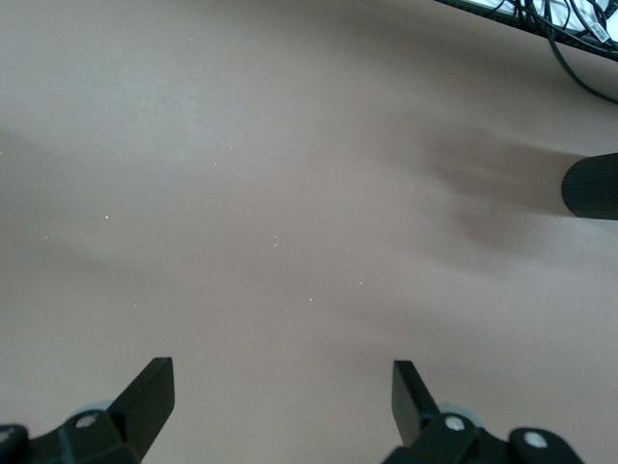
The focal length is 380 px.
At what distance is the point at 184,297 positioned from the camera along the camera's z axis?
0.602 metres

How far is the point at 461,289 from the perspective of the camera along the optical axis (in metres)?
0.600

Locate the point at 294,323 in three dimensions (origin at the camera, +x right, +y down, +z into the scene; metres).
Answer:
(-0.028, 0.145, 0.605)

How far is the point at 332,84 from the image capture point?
1.882 feet

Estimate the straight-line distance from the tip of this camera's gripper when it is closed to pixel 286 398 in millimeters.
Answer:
501

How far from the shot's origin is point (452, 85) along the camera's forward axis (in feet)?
1.882

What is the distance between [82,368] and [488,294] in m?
0.676

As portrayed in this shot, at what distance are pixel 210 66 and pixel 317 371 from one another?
1.683ft

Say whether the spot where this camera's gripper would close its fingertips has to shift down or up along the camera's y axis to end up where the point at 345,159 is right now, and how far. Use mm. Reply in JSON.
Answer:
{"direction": "up", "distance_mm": 174}

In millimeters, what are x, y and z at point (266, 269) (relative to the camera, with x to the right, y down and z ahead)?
(-72, 57, 598)

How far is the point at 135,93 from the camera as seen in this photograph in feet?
1.887

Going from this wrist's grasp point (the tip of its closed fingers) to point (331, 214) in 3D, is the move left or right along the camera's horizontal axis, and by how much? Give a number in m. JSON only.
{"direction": "right", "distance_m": 0.043}

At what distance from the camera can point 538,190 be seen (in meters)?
0.587

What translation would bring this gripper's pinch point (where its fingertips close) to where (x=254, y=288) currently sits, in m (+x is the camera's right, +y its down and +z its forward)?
(-0.081, 0.028, 0.437)

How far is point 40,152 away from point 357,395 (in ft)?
2.106

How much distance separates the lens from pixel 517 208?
589mm

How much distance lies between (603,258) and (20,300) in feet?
3.102

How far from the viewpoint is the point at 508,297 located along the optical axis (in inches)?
23.68

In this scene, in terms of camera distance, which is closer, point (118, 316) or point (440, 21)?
point (440, 21)

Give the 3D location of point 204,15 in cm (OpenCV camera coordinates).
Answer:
(-16.4, -33.2, 56.6)

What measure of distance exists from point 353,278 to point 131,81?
18.25 inches

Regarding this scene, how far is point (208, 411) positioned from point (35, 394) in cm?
28.8

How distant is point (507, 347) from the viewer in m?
0.608
